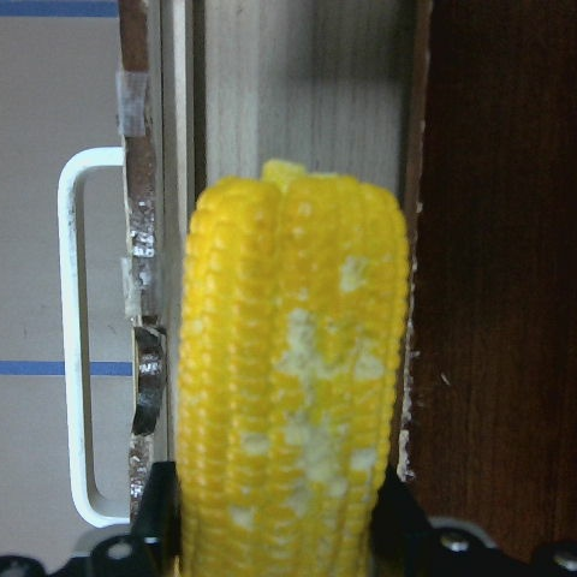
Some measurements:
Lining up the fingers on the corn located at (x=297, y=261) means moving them 4 mm right and 68 mm up.
